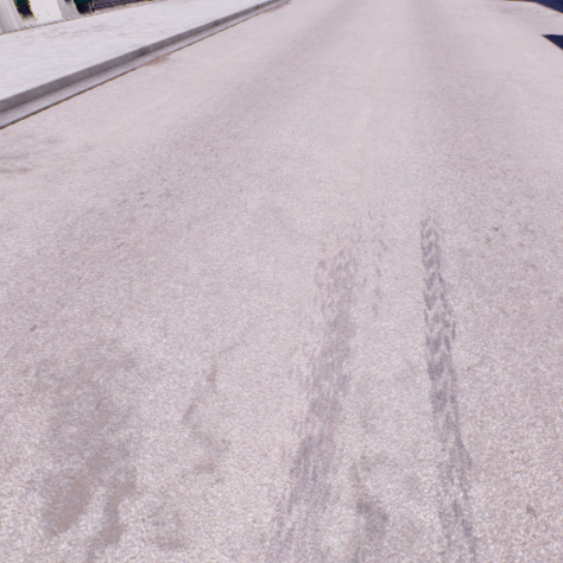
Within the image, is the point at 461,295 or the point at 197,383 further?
the point at 461,295

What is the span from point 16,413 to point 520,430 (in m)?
2.92

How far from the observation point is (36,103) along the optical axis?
671cm

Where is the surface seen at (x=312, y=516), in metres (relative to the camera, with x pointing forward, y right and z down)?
(1.93, 0.16, 1.11)

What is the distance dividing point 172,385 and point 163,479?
54 centimetres

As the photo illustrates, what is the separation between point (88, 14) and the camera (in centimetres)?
1530

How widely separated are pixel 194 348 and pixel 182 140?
12.4ft

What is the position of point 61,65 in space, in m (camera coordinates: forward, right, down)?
(8.05, -4.72, -4.66)

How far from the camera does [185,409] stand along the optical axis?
7.79 feet

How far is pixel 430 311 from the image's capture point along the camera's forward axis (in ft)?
9.23

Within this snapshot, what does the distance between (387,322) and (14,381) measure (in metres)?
2.49

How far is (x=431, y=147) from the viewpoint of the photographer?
493cm

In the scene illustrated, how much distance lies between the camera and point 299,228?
3.68 metres

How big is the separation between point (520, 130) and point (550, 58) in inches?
213

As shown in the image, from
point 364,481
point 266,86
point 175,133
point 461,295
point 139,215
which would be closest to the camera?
point 364,481

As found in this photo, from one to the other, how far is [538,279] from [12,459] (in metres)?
3.74

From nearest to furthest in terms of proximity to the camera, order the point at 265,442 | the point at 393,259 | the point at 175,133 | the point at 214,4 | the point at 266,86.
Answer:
the point at 265,442, the point at 393,259, the point at 175,133, the point at 266,86, the point at 214,4

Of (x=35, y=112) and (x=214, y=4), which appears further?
(x=214, y=4)

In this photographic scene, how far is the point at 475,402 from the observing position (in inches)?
89.9

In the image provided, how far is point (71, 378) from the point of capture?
2581mm

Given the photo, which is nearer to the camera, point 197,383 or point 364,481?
point 364,481

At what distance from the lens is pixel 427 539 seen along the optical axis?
1.83 meters

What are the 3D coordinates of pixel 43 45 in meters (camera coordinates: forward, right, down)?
(9.86, -6.27, -6.26)
